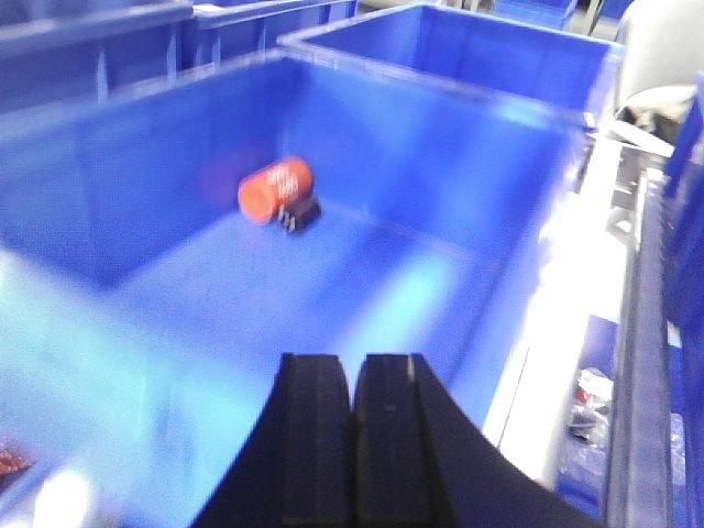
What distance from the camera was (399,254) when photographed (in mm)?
543

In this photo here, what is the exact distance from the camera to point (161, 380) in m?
0.20

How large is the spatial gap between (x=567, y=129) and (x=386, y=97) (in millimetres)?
170

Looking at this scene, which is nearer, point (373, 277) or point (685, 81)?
point (373, 277)

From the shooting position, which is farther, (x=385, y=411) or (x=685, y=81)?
(x=685, y=81)

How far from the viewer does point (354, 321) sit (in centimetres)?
45.4

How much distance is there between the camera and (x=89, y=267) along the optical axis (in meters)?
0.41

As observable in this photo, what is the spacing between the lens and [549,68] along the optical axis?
868mm

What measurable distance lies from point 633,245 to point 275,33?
1.806 feet

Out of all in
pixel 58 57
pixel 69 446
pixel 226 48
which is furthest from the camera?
pixel 226 48

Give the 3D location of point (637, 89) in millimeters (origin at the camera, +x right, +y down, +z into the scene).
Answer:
(670, -369, 1296)

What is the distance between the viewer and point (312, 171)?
60.6cm

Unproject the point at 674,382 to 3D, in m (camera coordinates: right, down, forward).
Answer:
(0.276, 0.117, 0.471)

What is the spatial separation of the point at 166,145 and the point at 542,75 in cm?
65.8

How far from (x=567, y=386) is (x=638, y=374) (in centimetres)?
10.6

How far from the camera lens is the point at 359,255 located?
20.99 inches

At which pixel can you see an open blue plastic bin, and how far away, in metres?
(133, 220), 0.435 metres

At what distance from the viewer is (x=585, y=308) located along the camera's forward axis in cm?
50.4
